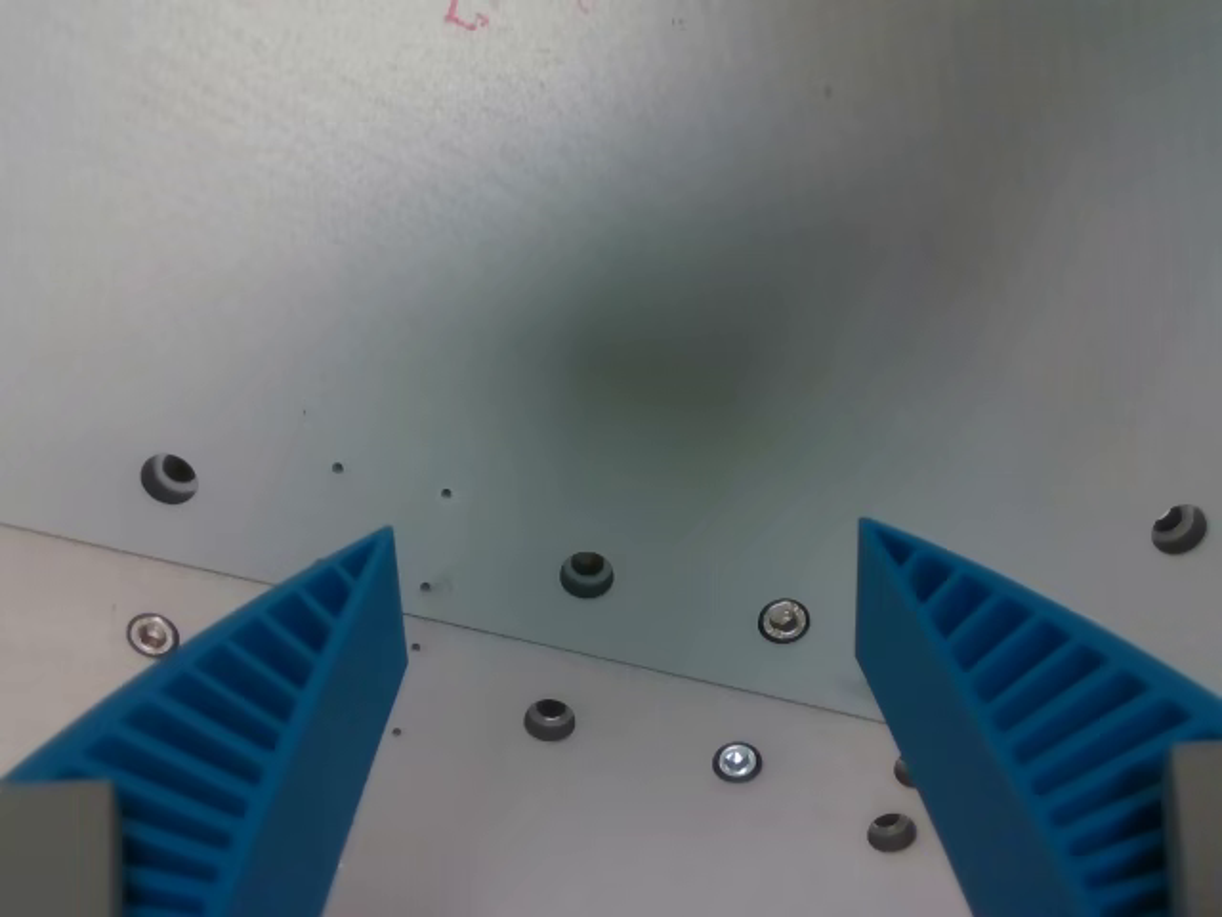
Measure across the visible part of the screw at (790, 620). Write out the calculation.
Actual size: about 1.7 cm
Opposite edges: (758, 620), (808, 620)
Apparent size = 808 - 758 = 50 px
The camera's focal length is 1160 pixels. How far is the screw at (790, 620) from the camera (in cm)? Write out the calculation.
Depth = focal length * actual size / apparent size = 1160 * 1.7 / 50 = 39.4 cm
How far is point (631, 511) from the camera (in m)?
0.38
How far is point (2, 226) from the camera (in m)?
0.34
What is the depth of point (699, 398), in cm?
36.8
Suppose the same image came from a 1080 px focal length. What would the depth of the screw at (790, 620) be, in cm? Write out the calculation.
Depth = focal length * actual size / apparent size = 1080 * 1.7 / 50 = 36.7 cm
